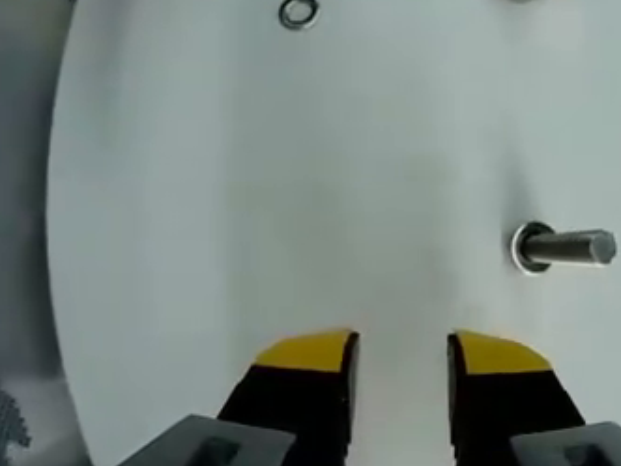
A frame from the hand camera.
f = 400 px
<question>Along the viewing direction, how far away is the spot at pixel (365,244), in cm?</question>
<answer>14.8 cm, roughly.</answer>
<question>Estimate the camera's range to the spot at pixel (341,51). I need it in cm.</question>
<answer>Somewhere near 15.2 cm.</answer>
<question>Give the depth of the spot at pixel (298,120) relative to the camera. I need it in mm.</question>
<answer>It's 154 mm away.</answer>
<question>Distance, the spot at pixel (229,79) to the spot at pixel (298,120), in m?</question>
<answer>About 0.038 m.</answer>
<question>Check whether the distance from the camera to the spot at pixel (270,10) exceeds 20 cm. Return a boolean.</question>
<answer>False</answer>
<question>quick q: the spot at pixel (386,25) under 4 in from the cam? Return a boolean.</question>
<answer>False</answer>
